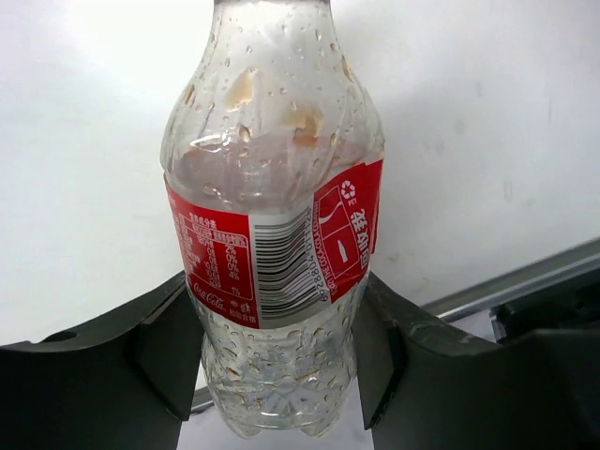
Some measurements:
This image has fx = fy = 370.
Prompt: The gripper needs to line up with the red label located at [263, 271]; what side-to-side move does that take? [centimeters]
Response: The lateral shift required before the jaws line up with the red label located at [263, 271] is 0.2 centimetres left.

